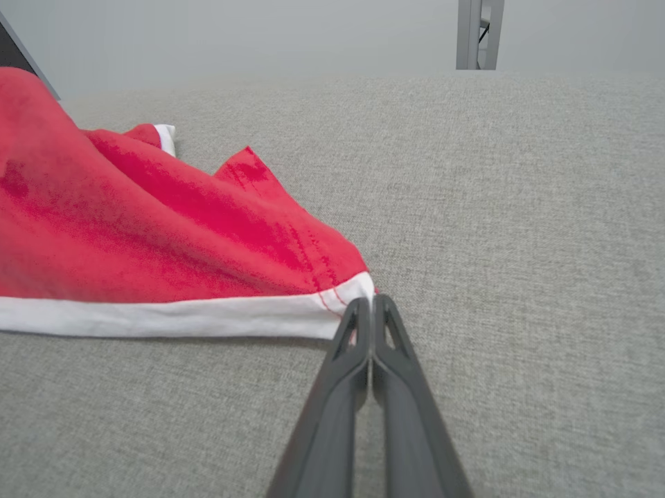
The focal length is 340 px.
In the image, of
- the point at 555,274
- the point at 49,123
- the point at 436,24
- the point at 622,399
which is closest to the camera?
the point at 622,399

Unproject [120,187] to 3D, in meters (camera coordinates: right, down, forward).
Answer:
(-0.093, -0.027, 0.162)

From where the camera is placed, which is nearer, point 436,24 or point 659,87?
point 659,87

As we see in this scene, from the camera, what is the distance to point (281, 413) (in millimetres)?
108

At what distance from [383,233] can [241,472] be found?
0.342ft

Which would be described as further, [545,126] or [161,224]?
[545,126]

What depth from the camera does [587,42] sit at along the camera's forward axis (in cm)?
48.3

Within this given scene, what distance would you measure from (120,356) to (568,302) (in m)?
0.169

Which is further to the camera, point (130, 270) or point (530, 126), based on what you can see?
point (530, 126)

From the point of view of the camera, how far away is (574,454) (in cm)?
8.3

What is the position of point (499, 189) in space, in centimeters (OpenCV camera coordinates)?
(8.1, -2.9, 16.1)

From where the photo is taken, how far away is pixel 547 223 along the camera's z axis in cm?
14.0

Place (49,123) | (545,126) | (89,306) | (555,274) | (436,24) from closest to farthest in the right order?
(555,274), (89,306), (49,123), (545,126), (436,24)

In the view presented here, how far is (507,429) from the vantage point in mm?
91

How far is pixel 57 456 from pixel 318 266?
109 millimetres

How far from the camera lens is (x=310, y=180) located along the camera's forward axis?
0.195 m

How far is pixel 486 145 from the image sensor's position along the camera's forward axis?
19.2cm

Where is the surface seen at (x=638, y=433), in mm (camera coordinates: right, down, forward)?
(85, 51, 82)

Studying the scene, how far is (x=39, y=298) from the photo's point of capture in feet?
0.531

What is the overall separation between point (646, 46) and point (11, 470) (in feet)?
2.458

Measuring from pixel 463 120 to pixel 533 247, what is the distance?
12.1cm

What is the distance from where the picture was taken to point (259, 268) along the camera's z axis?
13.8 cm

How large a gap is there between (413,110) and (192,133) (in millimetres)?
164
